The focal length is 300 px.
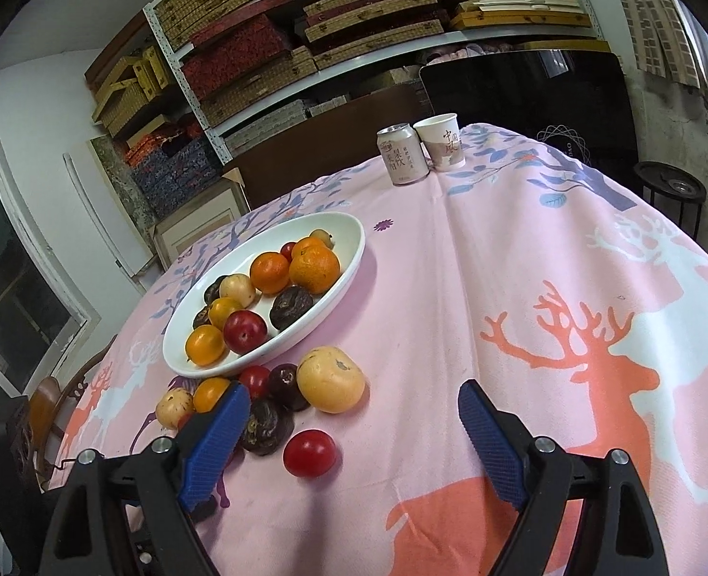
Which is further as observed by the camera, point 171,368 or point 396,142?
point 396,142

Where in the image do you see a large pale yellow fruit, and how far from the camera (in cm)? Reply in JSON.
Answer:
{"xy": [332, 379], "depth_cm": 16.2}

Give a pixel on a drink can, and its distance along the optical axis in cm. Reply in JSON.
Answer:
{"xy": [400, 154], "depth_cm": 41.2}

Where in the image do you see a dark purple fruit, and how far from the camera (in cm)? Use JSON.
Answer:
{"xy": [284, 385], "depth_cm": 18.5}

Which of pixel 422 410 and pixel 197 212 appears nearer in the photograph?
pixel 422 410

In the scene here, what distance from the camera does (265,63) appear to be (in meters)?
0.90

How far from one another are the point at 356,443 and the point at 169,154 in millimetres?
1708

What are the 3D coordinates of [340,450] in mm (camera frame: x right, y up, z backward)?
(-8, -96, -157)

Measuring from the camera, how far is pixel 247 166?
3.860ft

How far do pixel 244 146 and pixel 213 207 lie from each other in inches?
12.37

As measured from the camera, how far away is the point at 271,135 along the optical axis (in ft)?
3.78

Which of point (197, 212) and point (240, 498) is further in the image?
point (197, 212)

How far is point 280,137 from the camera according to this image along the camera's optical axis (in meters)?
1.11

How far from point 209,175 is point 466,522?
5.172 feet

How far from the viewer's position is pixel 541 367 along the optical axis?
13.8 centimetres

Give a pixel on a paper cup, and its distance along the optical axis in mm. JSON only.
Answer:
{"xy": [443, 141], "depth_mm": 396}

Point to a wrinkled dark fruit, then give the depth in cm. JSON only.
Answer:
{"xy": [264, 426], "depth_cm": 16.7}

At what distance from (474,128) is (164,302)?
0.74m

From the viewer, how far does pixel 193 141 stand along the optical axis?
1.19m

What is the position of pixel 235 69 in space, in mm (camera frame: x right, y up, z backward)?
(-462, 867, -865)

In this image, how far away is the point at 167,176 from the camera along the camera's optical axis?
4.240 feet

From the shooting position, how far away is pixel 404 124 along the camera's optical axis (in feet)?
1.36
